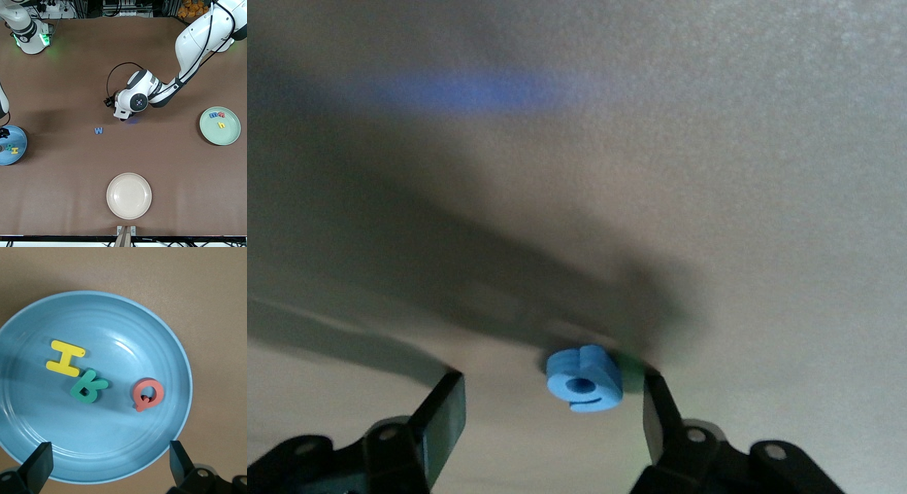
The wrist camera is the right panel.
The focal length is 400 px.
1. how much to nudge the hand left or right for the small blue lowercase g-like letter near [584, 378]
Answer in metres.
right by 0.012 m
